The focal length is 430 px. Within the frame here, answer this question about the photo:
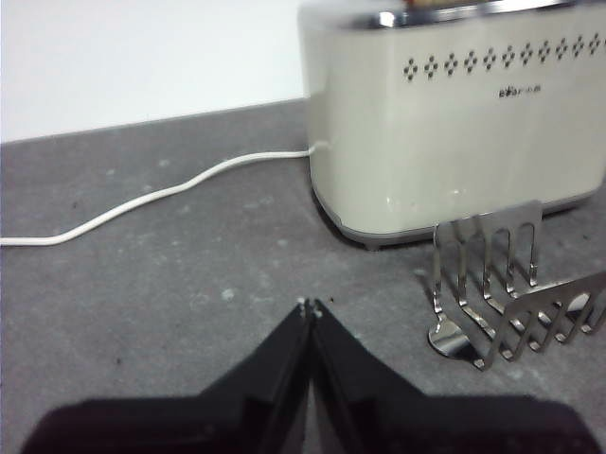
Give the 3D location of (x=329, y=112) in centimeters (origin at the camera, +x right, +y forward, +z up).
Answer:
(1.4, 31.1, 8.4)

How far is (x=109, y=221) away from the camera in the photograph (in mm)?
440

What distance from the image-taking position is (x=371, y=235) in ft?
1.118

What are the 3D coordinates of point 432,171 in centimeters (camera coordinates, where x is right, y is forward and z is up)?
(8.8, 31.0, 4.0)

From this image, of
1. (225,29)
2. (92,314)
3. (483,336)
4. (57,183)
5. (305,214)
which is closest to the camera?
(483,336)

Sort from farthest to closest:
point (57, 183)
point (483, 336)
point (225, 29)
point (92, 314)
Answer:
1. point (225, 29)
2. point (57, 183)
3. point (92, 314)
4. point (483, 336)

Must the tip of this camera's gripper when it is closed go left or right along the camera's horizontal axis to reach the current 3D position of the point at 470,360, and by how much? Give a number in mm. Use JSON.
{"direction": "right", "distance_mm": 95}

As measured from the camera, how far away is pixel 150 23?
2.101ft

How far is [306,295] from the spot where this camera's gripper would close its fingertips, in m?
0.189

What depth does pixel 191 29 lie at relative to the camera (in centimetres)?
65.9

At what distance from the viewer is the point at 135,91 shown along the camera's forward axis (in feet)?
2.242

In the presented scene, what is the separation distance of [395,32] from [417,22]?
0.014 m

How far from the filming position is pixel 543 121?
31.0 centimetres

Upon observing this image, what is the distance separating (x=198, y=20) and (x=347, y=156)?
474 millimetres

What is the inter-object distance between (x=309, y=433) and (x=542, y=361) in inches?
5.55

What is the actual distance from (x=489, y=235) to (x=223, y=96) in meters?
0.557

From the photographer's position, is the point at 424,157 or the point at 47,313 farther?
the point at 47,313

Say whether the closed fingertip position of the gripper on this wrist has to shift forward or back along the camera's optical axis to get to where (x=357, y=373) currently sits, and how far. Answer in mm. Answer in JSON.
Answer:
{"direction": "back", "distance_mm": 46}

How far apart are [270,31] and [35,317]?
54.4cm

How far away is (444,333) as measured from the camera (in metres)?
0.275

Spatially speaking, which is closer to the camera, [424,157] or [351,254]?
[424,157]

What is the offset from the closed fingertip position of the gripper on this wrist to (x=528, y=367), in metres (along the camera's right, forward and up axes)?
(0.126, 0.117, -0.054)

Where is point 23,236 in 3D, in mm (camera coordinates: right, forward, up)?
(-285, 429, -9)

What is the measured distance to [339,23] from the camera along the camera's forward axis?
0.268m

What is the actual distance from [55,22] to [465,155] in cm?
61.1

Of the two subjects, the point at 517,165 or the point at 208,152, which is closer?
the point at 517,165

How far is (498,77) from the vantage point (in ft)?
0.925
